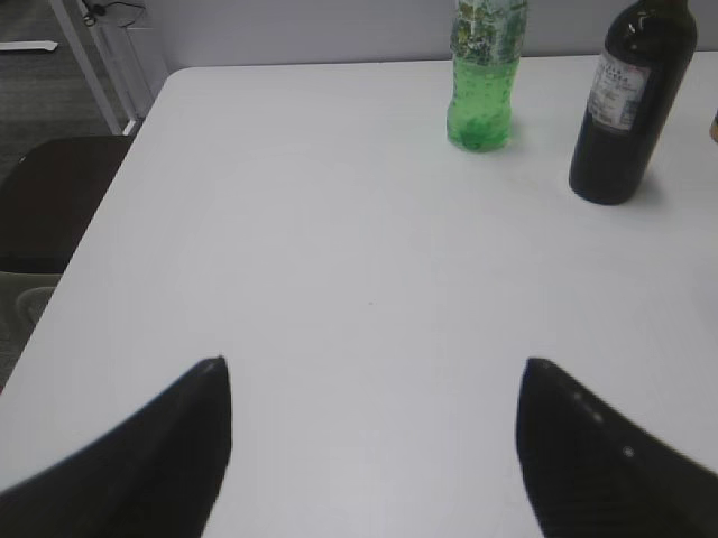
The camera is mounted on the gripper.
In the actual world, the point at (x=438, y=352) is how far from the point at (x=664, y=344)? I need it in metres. ~0.15 metres
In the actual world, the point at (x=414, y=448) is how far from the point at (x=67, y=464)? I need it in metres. ~0.28 metres
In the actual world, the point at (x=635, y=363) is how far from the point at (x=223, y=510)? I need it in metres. ~0.28 metres
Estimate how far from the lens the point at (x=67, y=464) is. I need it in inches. ~3 inches
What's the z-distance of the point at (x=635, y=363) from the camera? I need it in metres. ~0.37 metres
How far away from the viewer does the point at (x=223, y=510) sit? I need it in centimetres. ~32 centimetres
